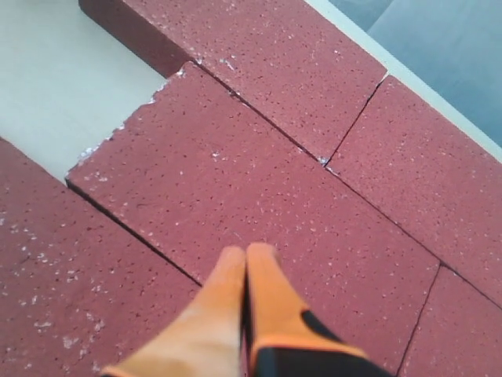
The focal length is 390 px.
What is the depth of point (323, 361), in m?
0.063
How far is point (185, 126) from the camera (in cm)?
25.8
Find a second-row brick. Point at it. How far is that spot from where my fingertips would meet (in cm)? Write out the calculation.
Where the fingertips would meet: at (248, 274), depth ≈ 12.0 cm
Second-row brick: at (259, 197), depth ≈ 25.7 cm
Forward = object depth - fingertip depth = 25.7 - 12.0 = 13.7 cm
Right of the fingertips ≈ 0.6 cm
Down from the fingertips ≈ -1.5 cm
Total distance = √(forward² + right² + down²) = √(13.7² + 0.6² + (-1.5)²) = 13.8 cm
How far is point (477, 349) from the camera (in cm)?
26.7
